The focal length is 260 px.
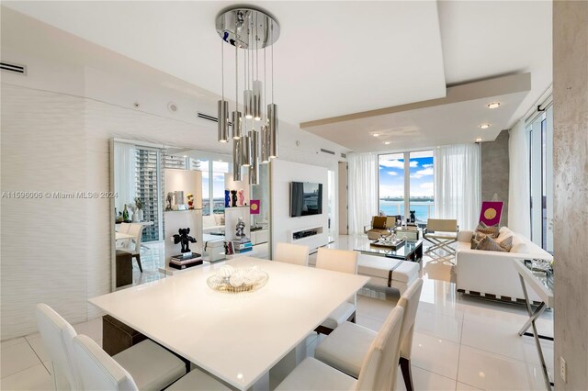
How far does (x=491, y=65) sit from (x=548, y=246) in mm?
4048

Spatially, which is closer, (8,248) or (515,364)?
(515,364)

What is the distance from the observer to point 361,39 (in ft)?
7.20

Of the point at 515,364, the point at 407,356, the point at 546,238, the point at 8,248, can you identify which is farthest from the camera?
the point at 546,238

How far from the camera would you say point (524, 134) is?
17.6ft

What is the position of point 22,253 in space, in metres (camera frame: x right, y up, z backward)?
(-2.73, -0.59, -2.60)

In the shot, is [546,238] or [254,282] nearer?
[254,282]

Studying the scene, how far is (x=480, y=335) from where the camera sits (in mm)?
2588

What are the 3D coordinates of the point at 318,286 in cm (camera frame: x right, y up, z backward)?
(18, -69, -195)

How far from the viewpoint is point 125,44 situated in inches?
88.2

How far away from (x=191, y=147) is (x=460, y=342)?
4.10m

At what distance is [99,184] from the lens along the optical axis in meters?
3.02

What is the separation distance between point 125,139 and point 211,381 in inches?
116

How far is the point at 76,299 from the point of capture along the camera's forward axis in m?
2.87

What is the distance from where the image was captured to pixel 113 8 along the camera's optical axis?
1812 millimetres

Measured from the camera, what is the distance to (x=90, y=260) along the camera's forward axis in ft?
9.66

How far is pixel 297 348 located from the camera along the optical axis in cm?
185

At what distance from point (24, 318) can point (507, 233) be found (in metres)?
6.73

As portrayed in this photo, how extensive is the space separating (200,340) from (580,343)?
177 centimetres

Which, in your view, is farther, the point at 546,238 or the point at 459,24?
the point at 546,238

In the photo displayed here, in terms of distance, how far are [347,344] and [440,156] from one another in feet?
23.1

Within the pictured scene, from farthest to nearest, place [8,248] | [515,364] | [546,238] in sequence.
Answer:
1. [546,238]
2. [8,248]
3. [515,364]

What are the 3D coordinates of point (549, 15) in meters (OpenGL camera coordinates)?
(2.08, 1.47, -2.10)
